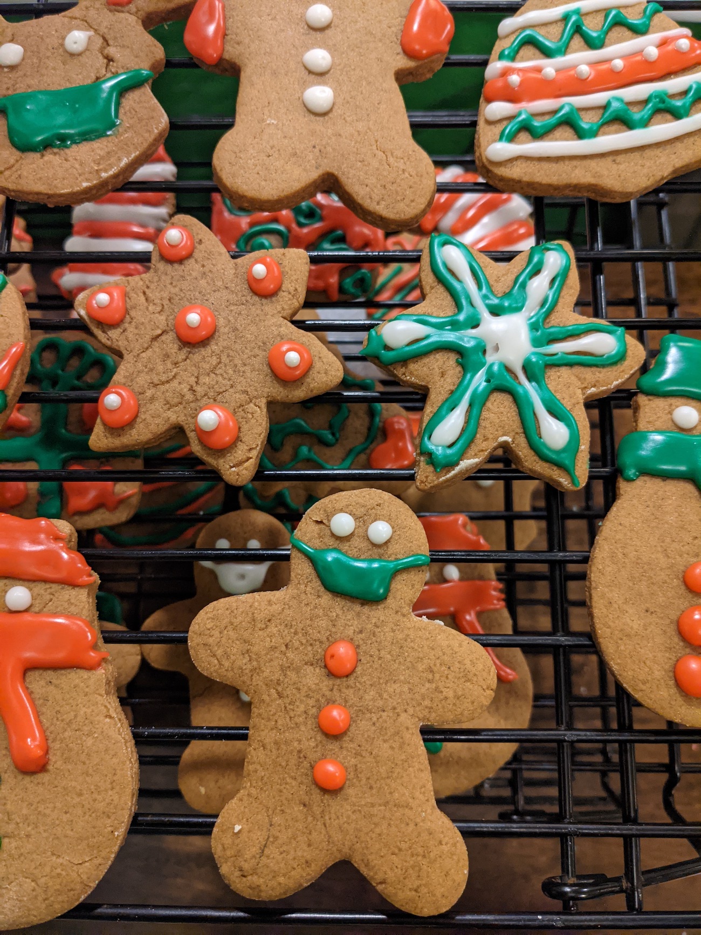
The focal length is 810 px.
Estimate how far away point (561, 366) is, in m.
0.190
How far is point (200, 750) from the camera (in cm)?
21.5
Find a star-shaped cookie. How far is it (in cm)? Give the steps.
Position in the image: (205, 348)
Edge pixels: (113, 451), (281, 251)
Size in the image = √((281 - 113)² + (451 - 251)²) = 261 px
Actual size ≈ 6.2 cm
Depth = focal length × actual size / size in the image = 810 × 6.2 / 261 = 19.2 cm
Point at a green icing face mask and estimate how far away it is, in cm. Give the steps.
Position in the image: (355, 571)
Edge pixels: (291, 543), (426, 564)
Size in the image = √((426 - 291)² + (564 - 543)²) = 137 px
Actual size ≈ 3.0 cm
Depth = focal length × actual size / size in the image = 810 × 3.0 / 137 = 17.7 cm
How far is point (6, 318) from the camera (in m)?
0.196
